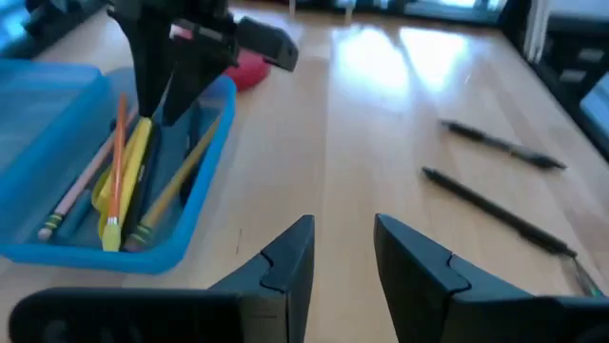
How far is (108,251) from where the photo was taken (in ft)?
0.64

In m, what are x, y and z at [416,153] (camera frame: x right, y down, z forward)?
(0.119, -0.023, 0.335)

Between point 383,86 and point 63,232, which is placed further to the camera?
point 383,86

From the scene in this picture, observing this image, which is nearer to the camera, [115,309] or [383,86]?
[115,309]

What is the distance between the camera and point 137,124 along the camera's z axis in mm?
315

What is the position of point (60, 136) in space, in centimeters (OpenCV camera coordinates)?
(-23.0, -3.6, 28.4)

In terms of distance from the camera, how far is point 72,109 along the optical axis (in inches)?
11.78

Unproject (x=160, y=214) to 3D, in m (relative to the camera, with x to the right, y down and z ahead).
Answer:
(-0.121, 0.033, 0.252)

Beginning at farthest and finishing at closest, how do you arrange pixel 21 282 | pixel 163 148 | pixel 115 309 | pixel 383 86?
pixel 383 86, pixel 163 148, pixel 21 282, pixel 115 309

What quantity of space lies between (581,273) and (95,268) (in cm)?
37.9

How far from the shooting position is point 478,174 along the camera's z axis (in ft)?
1.06

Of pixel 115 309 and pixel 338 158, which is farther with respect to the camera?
pixel 338 158

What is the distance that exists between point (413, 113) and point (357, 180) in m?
0.14

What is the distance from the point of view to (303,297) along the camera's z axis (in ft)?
0.26

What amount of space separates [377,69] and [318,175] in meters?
0.23

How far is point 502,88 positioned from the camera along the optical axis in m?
0.45

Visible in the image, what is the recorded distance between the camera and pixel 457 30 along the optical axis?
0.57m

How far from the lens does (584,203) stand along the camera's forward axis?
31.0 centimetres

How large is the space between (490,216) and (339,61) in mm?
294

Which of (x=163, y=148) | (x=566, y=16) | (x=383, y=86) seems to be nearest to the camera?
(x=163, y=148)

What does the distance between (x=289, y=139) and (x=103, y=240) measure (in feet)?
0.62

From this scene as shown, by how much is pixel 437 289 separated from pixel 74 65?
0.42 metres

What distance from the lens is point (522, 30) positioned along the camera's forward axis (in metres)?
0.56
